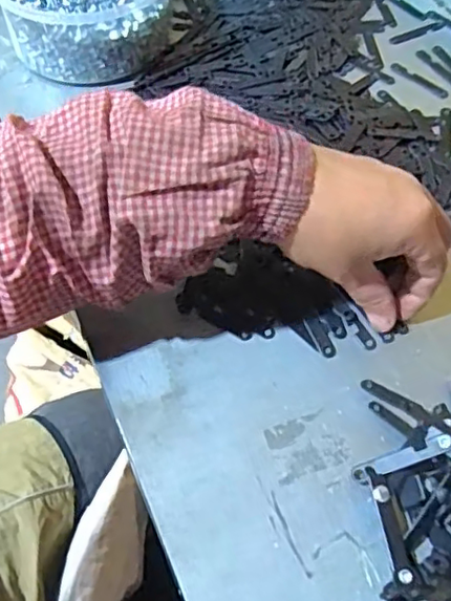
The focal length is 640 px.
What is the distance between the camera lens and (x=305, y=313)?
398 mm

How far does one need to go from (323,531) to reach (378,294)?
130 mm

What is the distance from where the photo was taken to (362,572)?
12.84 inches

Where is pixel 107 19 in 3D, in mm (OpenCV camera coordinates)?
(-92, -218, 470)

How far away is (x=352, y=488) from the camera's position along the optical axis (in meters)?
0.347

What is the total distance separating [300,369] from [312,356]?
1.1 cm

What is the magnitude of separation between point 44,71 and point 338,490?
1.264ft

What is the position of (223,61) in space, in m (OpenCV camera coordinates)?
(-0.003, -0.200, 0.519)

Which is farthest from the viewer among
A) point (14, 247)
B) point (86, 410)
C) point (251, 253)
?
point (86, 410)

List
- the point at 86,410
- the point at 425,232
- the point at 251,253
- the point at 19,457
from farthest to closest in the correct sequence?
the point at 86,410
the point at 19,457
the point at 251,253
the point at 425,232

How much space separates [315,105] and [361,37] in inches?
4.41

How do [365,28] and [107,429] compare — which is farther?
[107,429]

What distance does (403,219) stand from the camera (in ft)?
1.093

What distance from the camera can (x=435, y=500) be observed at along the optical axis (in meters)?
0.328

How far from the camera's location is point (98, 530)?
575mm

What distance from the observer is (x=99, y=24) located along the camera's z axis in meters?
0.470

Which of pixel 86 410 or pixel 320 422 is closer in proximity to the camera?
pixel 320 422

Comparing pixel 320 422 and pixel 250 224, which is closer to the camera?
pixel 250 224

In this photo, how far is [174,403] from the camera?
1.195ft

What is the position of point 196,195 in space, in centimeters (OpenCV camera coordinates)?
(-1.5, -5.1, 30.1)

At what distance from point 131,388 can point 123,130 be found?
0.147 meters

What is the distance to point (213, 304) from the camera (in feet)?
1.316

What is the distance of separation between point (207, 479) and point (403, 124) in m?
0.299
